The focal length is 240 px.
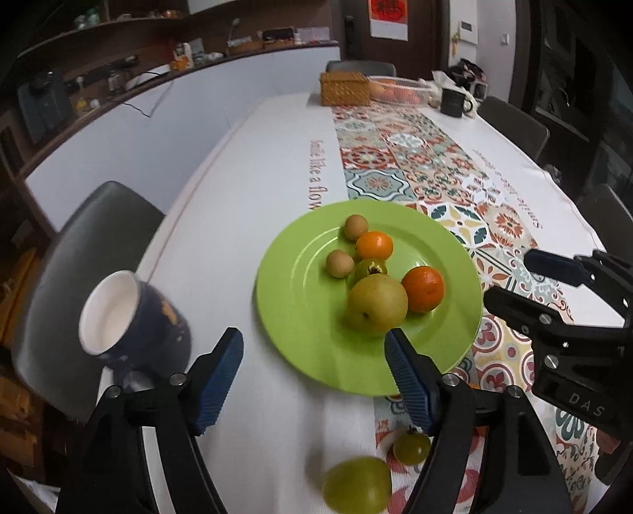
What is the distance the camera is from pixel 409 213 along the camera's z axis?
0.884 ft

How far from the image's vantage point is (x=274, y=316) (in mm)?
203

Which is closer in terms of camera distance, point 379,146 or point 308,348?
point 308,348

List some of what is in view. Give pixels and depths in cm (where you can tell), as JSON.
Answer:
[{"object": "big yellow-green pear", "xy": [376, 303], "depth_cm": 17.1}, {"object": "green plate", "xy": [309, 316], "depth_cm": 21.2}, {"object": "green fruit", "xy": [371, 269]}, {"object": "dark blue mug", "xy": [131, 316], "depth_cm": 13.3}]

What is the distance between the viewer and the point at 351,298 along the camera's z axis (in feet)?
0.591

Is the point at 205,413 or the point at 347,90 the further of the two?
the point at 347,90

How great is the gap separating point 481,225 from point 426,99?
679 millimetres

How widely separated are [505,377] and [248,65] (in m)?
1.999

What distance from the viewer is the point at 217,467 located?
138mm

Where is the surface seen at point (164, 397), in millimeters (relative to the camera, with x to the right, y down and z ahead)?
(-51, 45, 64)

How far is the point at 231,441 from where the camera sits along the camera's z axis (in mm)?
154

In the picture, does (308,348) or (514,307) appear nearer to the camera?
(514,307)

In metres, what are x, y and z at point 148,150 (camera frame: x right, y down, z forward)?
(-0.721, -0.519, 0.790)

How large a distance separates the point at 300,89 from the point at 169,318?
1.829 m

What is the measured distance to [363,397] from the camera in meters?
0.173

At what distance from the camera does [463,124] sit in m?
0.558

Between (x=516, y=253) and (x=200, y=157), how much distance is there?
1.515 metres

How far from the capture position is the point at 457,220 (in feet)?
0.942
